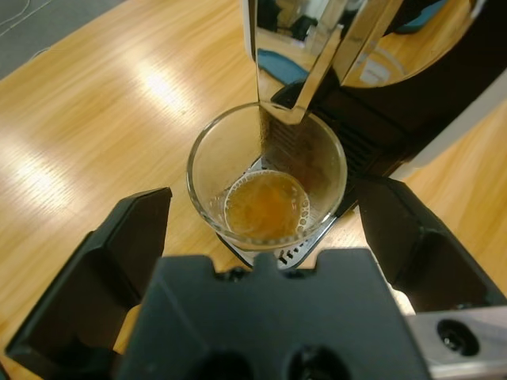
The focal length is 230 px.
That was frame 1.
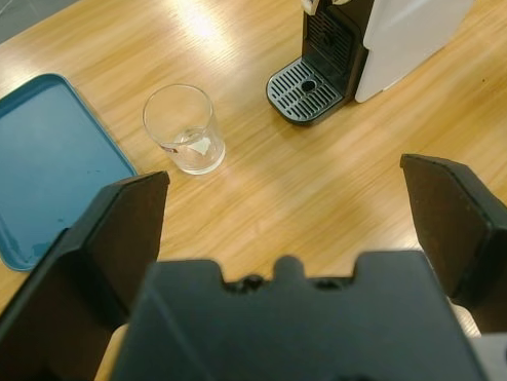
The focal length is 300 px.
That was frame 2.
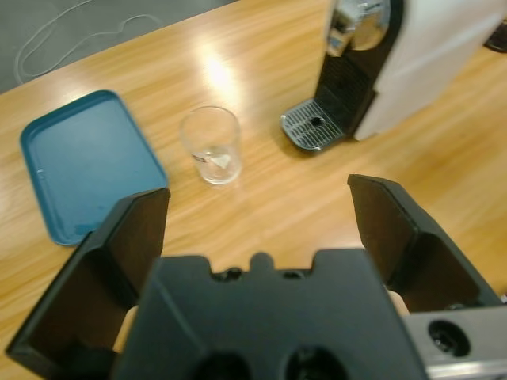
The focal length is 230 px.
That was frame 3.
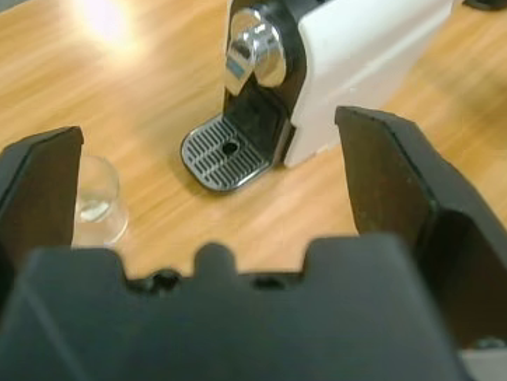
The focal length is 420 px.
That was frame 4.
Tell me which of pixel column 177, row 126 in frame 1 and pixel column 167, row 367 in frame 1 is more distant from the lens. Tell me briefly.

It's pixel column 177, row 126 in frame 1.

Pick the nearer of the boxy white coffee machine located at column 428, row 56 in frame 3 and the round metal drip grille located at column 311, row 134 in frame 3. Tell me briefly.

Going with the boxy white coffee machine.

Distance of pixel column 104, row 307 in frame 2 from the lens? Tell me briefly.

Roughly 8.6cm.

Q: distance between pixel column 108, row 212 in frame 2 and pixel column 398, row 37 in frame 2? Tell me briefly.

About 33.5cm.

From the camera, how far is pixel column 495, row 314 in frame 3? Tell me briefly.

I'd estimate 4.7cm.

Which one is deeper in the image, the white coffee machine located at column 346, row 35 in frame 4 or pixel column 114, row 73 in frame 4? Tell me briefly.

I'd go with pixel column 114, row 73 in frame 4.

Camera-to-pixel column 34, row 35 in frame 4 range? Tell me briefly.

Somewhere near 50.9cm.

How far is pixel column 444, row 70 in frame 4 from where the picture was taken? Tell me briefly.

About 57.1cm.

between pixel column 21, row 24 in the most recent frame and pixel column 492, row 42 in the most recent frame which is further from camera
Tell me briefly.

I think pixel column 492, row 42 in the most recent frame.

